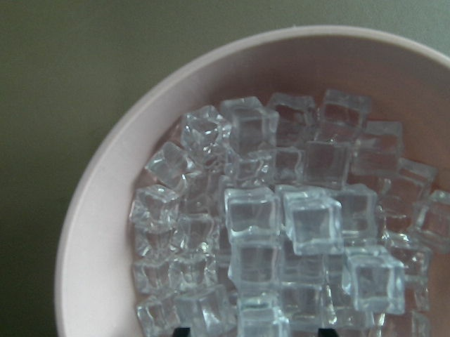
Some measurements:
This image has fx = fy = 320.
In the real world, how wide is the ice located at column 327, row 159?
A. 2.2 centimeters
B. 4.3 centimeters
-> A
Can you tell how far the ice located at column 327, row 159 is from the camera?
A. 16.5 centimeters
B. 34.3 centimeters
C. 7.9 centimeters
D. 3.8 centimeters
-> A
